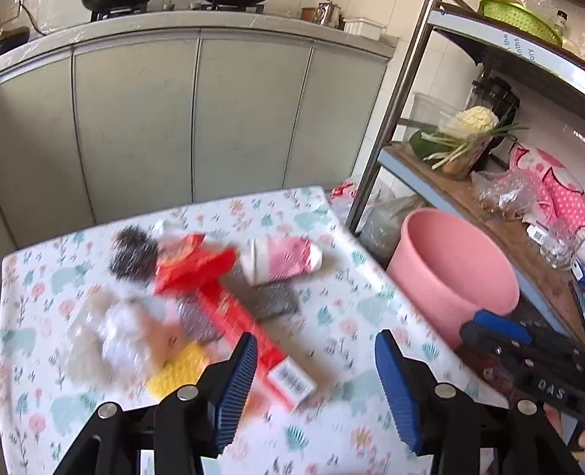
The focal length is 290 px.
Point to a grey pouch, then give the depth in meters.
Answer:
[274,299], 0.303 meters

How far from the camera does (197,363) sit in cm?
22.3

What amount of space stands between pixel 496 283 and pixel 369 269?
0.265 metres

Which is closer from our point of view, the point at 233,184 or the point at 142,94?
the point at 142,94

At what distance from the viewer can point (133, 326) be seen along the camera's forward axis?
0.197 m

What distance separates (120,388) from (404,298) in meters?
0.332

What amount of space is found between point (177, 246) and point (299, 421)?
0.211 m

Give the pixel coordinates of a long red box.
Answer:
[264, 348]

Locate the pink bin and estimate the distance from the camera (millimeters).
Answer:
(451, 276), 505 millimeters

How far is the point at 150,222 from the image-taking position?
14.05 inches

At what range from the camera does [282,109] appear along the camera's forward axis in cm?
100.4

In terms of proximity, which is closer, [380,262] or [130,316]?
[130,316]

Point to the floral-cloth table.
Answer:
(358,304)

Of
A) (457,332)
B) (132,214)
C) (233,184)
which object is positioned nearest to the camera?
(457,332)

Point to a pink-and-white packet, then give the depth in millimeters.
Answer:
[283, 257], 320 millimeters

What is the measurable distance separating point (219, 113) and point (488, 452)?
3.518 feet

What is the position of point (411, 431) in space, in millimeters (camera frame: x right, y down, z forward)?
(32, 53, 61)

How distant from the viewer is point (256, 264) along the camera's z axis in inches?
12.10

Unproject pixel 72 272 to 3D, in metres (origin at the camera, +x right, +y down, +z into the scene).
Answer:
(-0.276, 0.035, 0.278)

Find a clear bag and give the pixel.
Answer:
[120,341]

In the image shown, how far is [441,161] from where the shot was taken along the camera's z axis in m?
0.586

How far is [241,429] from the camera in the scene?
200mm

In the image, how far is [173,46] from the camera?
669 mm
